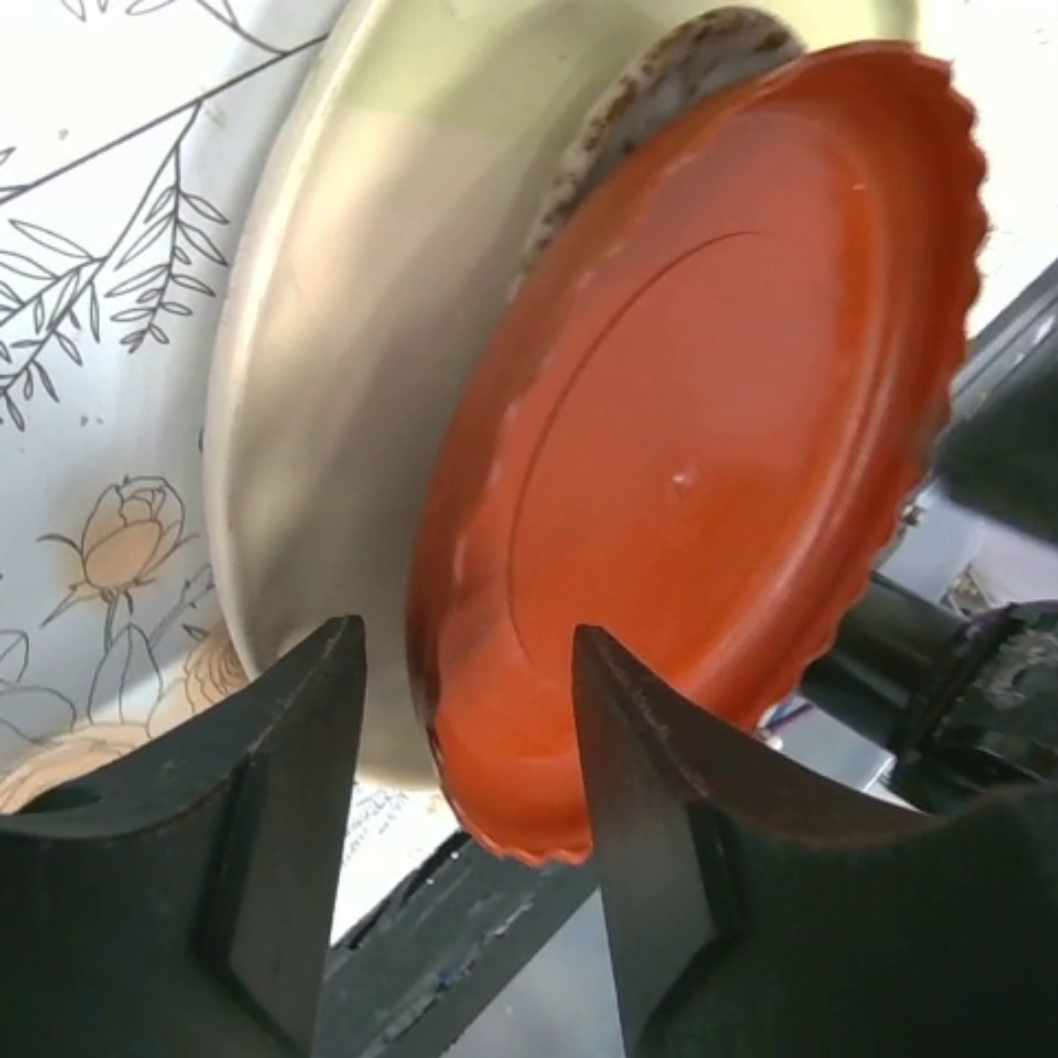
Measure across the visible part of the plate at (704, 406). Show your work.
Real size ≈ 15.9 cm
Edge pixels: (476, 833), (905, 46)
Apparent size = √((905 − 476)² + (833 − 46)²) = 896 px
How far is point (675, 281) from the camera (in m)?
0.16
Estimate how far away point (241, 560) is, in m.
0.13
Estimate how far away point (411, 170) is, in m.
0.13
